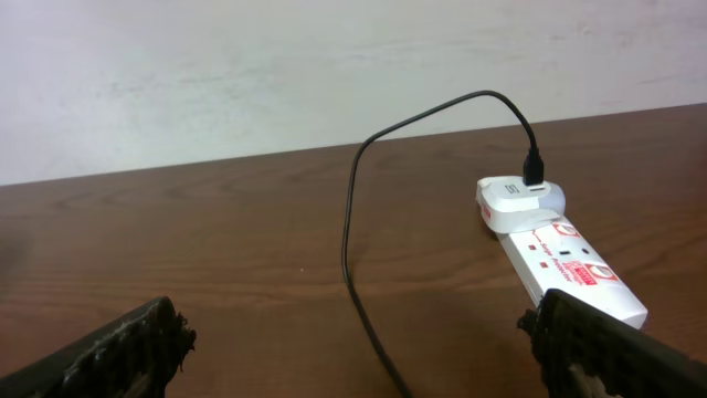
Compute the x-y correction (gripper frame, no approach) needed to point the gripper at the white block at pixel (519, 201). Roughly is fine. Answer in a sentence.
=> Move 6 inches to the right and 3 inches down.
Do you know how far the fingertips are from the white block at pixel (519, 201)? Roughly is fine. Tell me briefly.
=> 11 inches from the fingertips.
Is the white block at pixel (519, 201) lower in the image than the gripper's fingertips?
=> No.
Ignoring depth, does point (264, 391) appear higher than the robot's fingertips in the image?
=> No.
